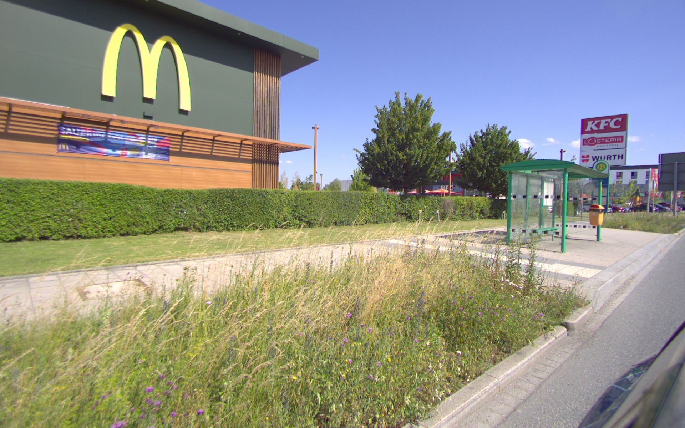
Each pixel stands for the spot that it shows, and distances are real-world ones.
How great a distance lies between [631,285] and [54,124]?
18038 mm

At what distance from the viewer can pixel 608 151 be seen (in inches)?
3007

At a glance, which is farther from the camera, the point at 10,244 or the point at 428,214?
the point at 428,214

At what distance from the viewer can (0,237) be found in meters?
7.99

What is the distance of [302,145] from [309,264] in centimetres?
1340

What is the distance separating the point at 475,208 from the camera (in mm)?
22682

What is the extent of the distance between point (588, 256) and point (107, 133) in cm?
1706

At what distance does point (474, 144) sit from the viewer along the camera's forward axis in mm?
26041

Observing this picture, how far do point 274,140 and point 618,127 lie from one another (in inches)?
3380

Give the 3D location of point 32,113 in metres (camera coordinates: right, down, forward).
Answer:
(-11.03, -3.34, 12.79)

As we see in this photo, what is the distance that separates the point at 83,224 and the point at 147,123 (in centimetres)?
695

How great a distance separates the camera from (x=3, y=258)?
256 inches

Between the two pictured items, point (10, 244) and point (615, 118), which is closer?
point (10, 244)

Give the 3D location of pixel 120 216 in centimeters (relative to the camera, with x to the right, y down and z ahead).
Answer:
(-582, 17, 949)

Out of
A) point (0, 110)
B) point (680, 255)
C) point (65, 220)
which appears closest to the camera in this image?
point (65, 220)

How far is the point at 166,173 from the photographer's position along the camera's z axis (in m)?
15.9

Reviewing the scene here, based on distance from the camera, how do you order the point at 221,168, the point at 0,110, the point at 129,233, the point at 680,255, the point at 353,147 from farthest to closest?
the point at 353,147 > the point at 221,168 > the point at 0,110 > the point at 680,255 > the point at 129,233

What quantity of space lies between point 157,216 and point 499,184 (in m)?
21.0

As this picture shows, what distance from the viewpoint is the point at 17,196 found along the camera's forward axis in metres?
8.10

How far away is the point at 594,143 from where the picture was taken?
78027 mm

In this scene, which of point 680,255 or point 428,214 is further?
point 428,214

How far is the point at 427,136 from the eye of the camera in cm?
1774

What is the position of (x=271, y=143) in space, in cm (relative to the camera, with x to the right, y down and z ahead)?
(-356, -341, 1901)
